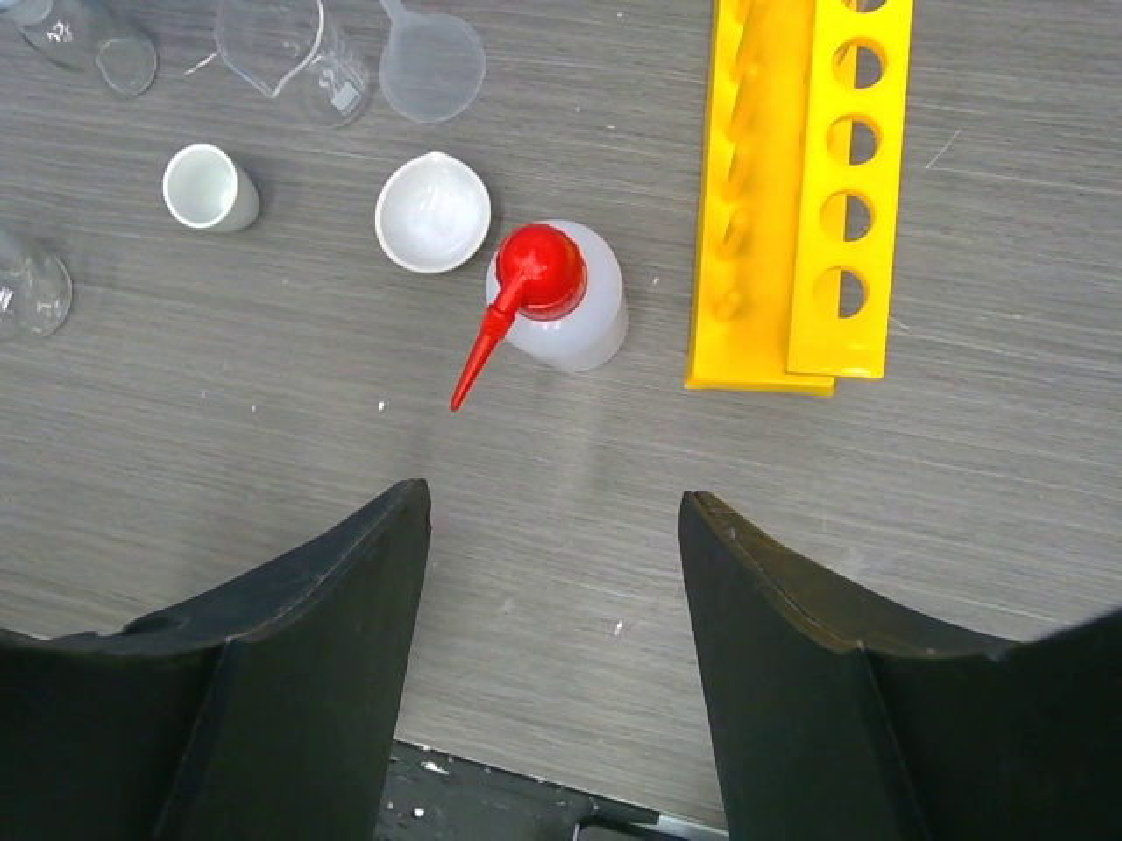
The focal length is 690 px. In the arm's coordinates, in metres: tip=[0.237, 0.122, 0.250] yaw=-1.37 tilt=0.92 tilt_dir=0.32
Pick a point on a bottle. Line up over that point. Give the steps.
Bottle: pixel (554, 279)
Spot straight below the gripper: (620, 468)
Gap right in the image ≈ -0.014 m
Gap up in the image ≈ 0.071 m
Image right, in the arm's axes = (cos(yaw), sin(yaw)) = (cos(-1.37), sin(-1.37)) = (0.199, -0.980)
Image up, in the arm's axes = (-sin(yaw), cos(yaw)) = (0.980, 0.199)
Move = gap right × image right + gap up × image up = -0.014 × (0.199, -0.980) + 0.071 × (0.980, 0.199) = (0.067, 0.028) m
New position = tip + move = (0.237, 0.122) + (0.067, 0.028) = (0.304, 0.150) m
Length of the move = √(0.067² + 0.028²) = 0.073 m
Lined up already (within 0.02 m)? 0.073 ≥ 0.02, so no
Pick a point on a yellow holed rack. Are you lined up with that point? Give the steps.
Yellow holed rack: pixel (754, 226)
Spot straight below the gripper: (620, 468)
Gap right in the image ≈ 0.069 m
Gap up in the image ≈ 0.125 m
Image right, in the arm's axes = (cos(yaw), sin(yaw)) = (cos(-1.37), sin(-1.37)) = (0.199, -0.980)
Image up, in the arm's axes = (-sin(yaw), cos(yaw)) = (0.980, 0.199)
Move = gap right × image right + gap up × image up = 0.069 × (0.199, -0.980) + 0.125 × (0.980, 0.199) = (0.136, -0.043) m
New position = tip + move = (0.237, 0.122) + (0.136, -0.043) = (0.373, 0.079) m
Length of the move = √(0.136² + (-0.043)²) = 0.143 m
Lined up (within 0.02 m)? 0.143 ≥ 0.02, so no
